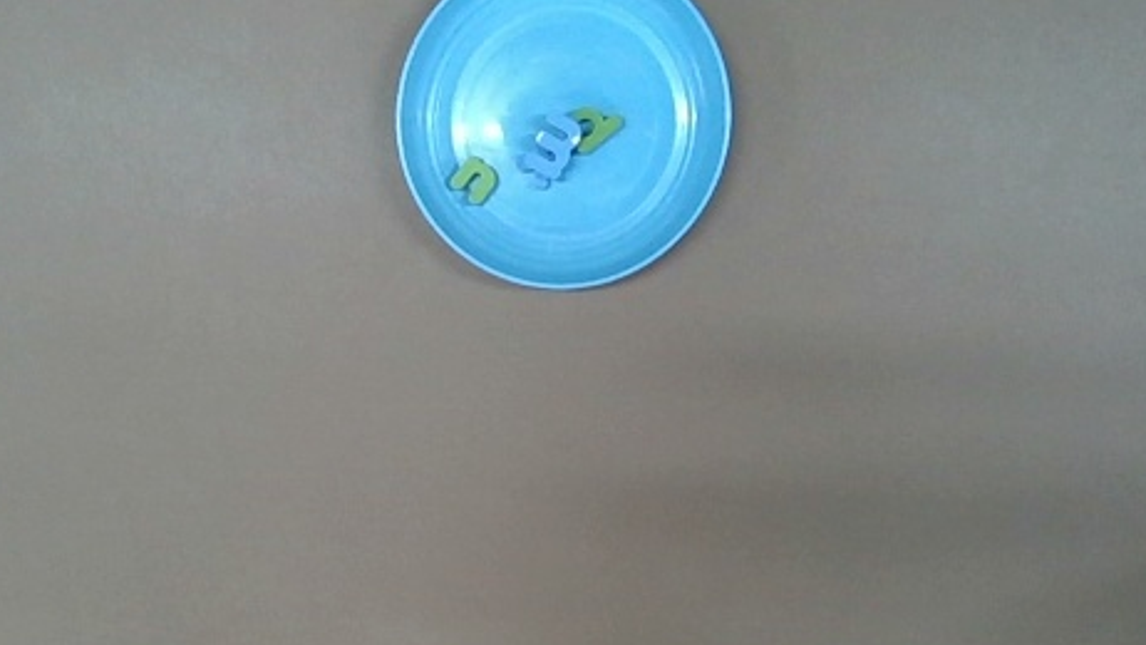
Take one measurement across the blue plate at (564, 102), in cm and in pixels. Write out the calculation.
Physical span ≈ 19.9 cm
Opposite edges: (414, 41), (712, 190)
Apparent span = sqrt((712 - 414)^2 + (190 - 41)^2) = 333 px
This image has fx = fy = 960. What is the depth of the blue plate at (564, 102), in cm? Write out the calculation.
Depth = focal length * physical span / apparent span = 960 * 19.9 / 333 = 57.4 cm
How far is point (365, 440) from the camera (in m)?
0.640
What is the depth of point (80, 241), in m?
0.623
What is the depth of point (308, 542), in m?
0.656
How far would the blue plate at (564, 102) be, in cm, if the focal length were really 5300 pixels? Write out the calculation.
Depth = focal length * physical span / apparent span = 5300 * 19.9 / 333 = 316.7 cm
